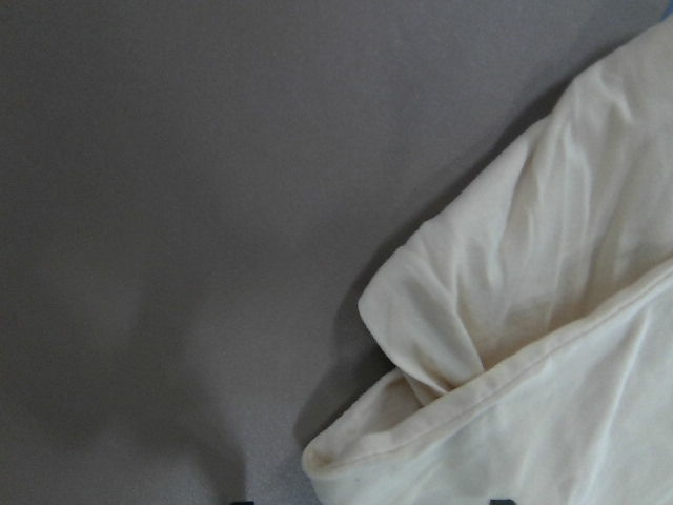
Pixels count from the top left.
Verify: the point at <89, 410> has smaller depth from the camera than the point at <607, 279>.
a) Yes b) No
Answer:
a
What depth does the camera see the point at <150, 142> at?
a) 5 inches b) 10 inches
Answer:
a
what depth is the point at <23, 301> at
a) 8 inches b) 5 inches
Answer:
b
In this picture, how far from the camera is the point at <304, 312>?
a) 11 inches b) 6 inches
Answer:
b
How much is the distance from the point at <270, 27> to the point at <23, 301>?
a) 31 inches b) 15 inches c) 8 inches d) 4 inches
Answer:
d
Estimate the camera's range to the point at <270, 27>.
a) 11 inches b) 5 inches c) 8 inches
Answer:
b
